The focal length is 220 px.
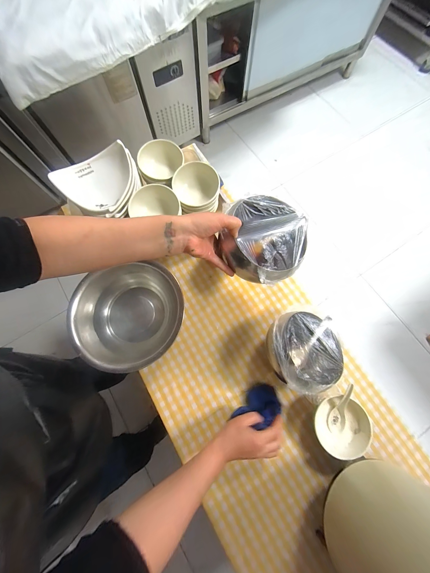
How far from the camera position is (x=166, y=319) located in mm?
598

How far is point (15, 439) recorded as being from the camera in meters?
0.277

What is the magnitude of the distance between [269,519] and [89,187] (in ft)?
2.996

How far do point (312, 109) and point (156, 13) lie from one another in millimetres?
1693

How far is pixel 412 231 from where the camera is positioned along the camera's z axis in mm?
1509

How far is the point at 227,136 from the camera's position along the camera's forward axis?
174.7 centimetres

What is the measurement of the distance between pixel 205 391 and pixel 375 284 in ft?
4.382

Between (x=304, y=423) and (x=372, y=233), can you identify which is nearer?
(x=304, y=423)

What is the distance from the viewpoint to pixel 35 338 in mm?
1261

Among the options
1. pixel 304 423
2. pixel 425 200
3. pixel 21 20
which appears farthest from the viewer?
pixel 425 200

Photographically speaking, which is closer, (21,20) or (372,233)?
(21,20)

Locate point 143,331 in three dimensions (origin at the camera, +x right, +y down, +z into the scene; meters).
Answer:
(-0.195, 0.118, 0.613)

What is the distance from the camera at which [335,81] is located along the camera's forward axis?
1858 mm

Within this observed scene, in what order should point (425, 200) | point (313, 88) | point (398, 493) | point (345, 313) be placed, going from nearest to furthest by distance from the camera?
1. point (398, 493)
2. point (345, 313)
3. point (425, 200)
4. point (313, 88)

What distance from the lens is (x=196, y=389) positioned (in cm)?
58.5

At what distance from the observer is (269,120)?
5.940 ft

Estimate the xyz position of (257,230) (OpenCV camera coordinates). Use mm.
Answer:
(77, -105, 408)

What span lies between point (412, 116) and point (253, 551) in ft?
9.168

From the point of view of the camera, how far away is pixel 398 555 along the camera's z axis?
1.176 ft

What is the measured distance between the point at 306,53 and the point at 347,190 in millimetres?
1119

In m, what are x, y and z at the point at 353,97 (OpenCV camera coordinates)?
(1.262, -1.737, 1.953)

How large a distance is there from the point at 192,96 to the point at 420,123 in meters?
1.857

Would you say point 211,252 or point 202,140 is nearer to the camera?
point 211,252
